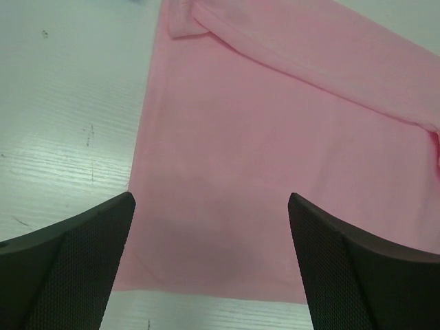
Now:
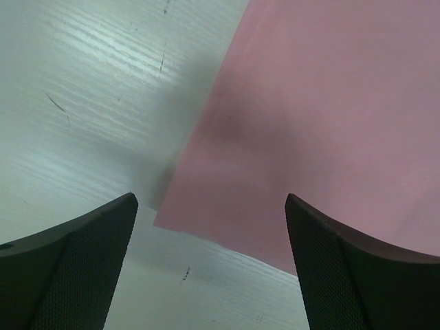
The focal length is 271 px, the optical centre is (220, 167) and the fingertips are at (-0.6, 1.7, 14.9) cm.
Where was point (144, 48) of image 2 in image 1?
[78, 169]
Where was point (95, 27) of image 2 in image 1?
[43, 165]
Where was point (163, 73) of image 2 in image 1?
[95, 181]
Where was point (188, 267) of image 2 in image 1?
[148, 320]
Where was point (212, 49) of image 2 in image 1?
[123, 158]
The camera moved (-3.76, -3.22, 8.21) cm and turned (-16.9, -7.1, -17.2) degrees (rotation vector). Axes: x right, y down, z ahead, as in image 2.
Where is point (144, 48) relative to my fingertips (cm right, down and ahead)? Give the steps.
Match in image 1: (78, 169)
Lens distortion: small
Corrected for the turn = (78, 169) rotated by (16.9, 7.1, 17.2) degrees = (128, 52)
Parallax in x = 128 - 144 = -16 px
Pixels from centre = 128 - 220 = -92 px
Depth = (focal length * move right - pixels from centre * move ahead) / parallax = (271 * (-3.76) - (-92) * 8.21) / (-16) = (-1018.96 - (-755.32)) / (-16) = -263.64 / (-16) = 16.5 cm
Right of the camera = (x - centre x) * depth / focal length = (144 - 220) * 16.5 / 271 = -4.6 cm
Down from the camera = (y - centre y) * depth / focal length = (48 - 167) * 16.5 / 271 = -7.2 cm
Offset = (right, down, depth) - fingertips = (-4.6, -7.2, 16.5) - (-0.6, 1.7, 14.9) = (-4.0, -8.9, 1.6) cm
Between the fingers? no
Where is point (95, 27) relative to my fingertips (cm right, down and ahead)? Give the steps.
Match in image 1: (43, 165)
Lens distortion: small, but the parallax is too slight for a reliable depth
Depth: about 15.4 cm
Right of the camera: about -7.2 cm
Down from the camera: about -8.1 cm
Offset = (right, down, depth) - fingertips = (-7.2, -8.1, 15.4) - (-0.6, 1.7, 14.9) = (-6.6, -9.8, 0.5) cm
Between the fingers? no
